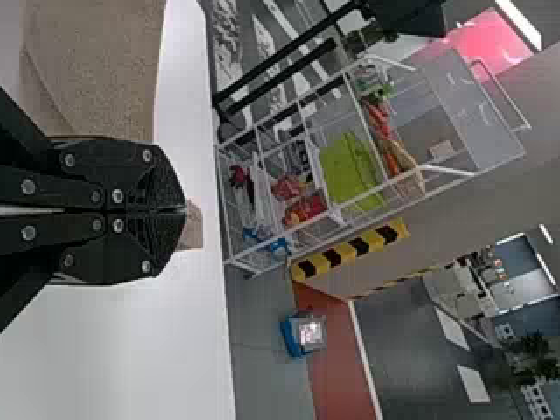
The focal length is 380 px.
Verify: the point at (436, 191) has smaller depth from the camera than the point at (454, 282).
=> yes
Verify: the point at (252, 84) has smaller depth from the camera than the point at (504, 81).
=> no
Verify: the point at (396, 287) has smaller depth from the camera than the point at (163, 55).
=> no
Length of the straight line joining the point at (252, 84) and the point at (436, 191) in metres?
=> 2.27 metres
What distance is there between the point at (454, 282) and the point at (536, 184) in metres?
=> 5.48 metres
what's the real distance the point at (396, 287) to the point at (504, 81)
Give it in metres.
=> 3.16 metres
Along the viewing direction, how far away is the point at (536, 184) in metres?
=> 1.97 metres
